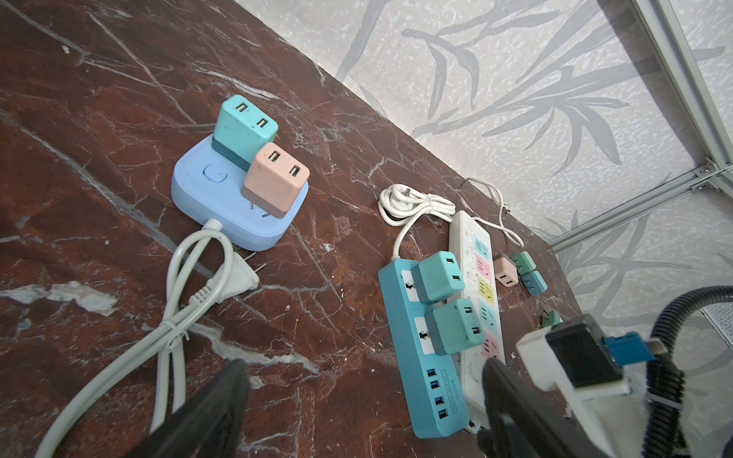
If a fog effect that thickens with distance were added to this image, which of the teal plug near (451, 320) or the white power strip near (469, 241) would stay more clearly visible?
The teal plug.

If depth keying removed only the more distant of the white power strip near (469, 241) and the teal plug, would the teal plug disappear from the picture?
No.

Starting a slow downward pan at the top of the picture, which would a viewer see before the other: the blue power strip near (433, 393) or the white power strip near (469, 241)?
The white power strip.

